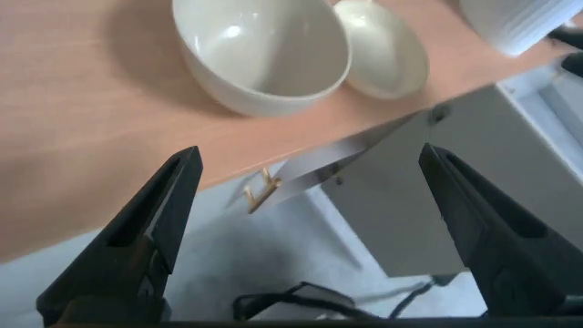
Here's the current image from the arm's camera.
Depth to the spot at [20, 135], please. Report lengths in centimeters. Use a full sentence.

The depth of the spot at [20, 135] is 18.4 centimeters.

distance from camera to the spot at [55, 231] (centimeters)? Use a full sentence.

The depth of the spot at [55, 231] is 17.1 centimeters.

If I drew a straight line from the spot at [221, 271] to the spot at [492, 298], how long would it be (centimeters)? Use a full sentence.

The spot at [492, 298] lies at a distance from the spot at [221, 271] of about 92.7 centimeters.

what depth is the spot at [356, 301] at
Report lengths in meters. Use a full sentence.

Along the camera's viewing axis, the spot at [356, 301] is 1.085 meters out.

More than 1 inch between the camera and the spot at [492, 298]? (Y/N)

Y.

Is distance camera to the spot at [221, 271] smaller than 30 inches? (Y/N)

N.

